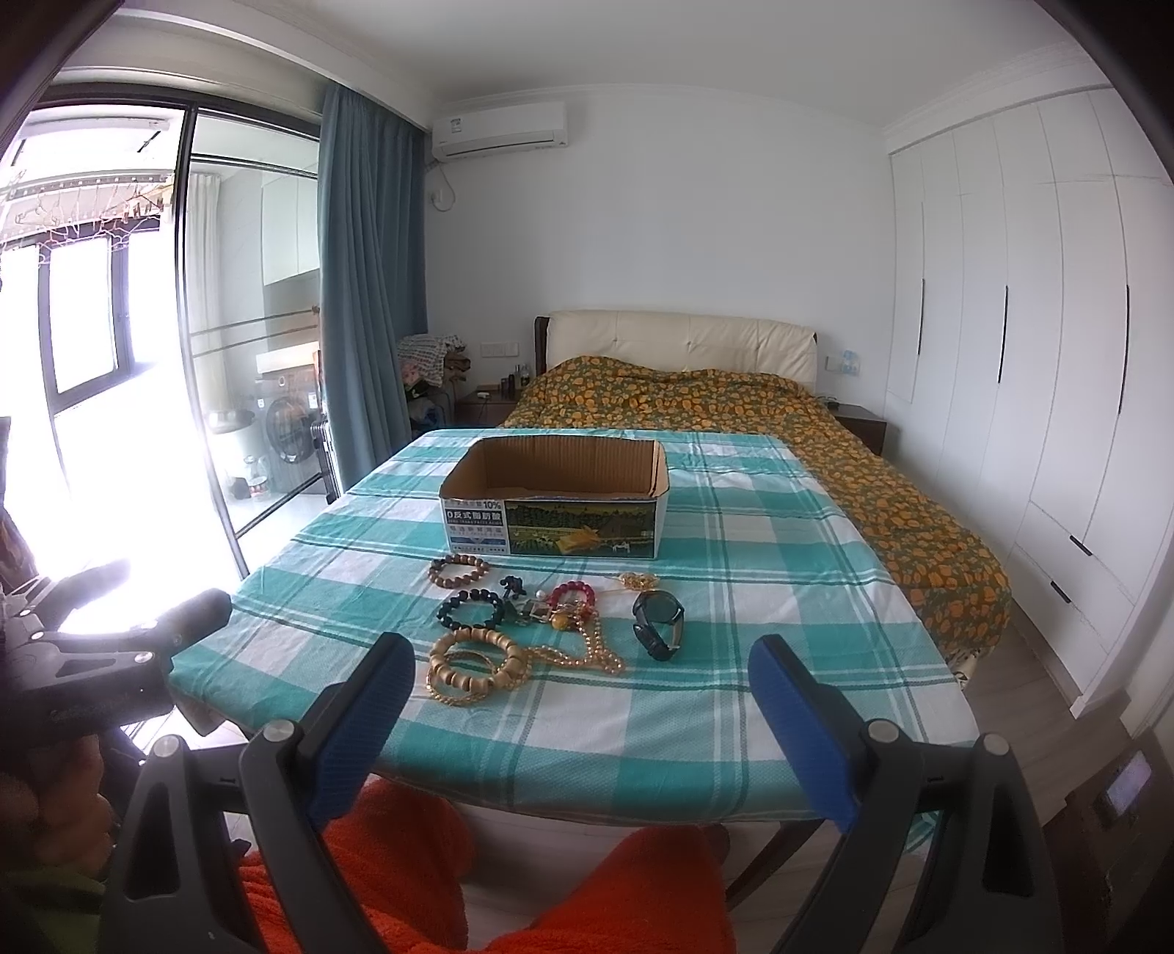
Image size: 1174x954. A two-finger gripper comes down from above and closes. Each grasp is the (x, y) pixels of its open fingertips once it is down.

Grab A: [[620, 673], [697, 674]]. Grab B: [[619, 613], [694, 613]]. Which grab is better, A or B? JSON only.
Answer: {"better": "B", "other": "misses"}

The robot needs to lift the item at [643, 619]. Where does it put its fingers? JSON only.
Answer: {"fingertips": [[622, 633], [693, 634]]}

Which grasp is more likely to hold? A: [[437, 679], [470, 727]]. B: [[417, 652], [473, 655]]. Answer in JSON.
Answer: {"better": "B", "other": "finger_hits_object"}

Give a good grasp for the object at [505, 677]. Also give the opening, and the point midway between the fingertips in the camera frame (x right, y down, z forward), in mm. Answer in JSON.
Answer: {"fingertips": [[489, 664], [513, 702]], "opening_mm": 52, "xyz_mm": [-69, 154, 374]}

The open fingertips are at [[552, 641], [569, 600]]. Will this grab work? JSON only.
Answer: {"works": true}

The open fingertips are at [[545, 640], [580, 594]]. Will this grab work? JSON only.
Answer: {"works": true}

